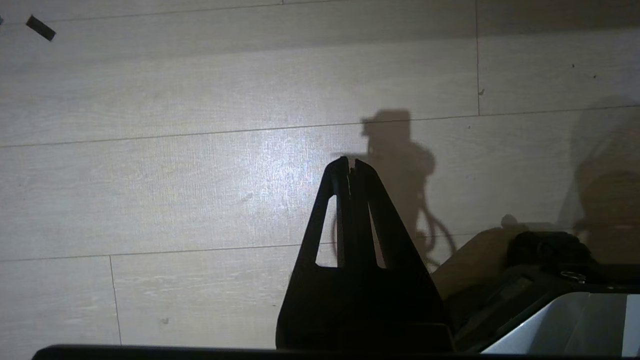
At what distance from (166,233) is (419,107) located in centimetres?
48.2

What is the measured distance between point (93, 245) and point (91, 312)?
125 millimetres

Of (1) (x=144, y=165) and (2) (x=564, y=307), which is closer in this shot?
(2) (x=564, y=307)

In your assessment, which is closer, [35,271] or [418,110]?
[418,110]

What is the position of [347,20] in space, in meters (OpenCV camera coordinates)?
(0.044, -0.266, 0.525)

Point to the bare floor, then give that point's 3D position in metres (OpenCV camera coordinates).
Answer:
[175,175], at (-0.247, -0.015, 0.554)

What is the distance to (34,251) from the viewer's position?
574 mm

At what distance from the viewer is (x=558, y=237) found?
0.472 metres

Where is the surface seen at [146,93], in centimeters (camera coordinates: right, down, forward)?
(-29.2, -15.2, 54.2)

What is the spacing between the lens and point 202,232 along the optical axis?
1.844 feet

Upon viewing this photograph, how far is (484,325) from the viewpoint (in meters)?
0.342

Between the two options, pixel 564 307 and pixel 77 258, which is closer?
pixel 564 307

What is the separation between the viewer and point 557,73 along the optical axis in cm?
52.8

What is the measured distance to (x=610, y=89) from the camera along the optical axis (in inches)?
20.81

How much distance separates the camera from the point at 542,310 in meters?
0.308

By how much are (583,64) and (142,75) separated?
72.7cm

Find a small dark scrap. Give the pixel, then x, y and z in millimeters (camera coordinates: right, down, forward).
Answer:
[40,27], at (-462, -259, 534)

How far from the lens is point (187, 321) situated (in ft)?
1.895

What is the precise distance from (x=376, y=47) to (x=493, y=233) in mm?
370
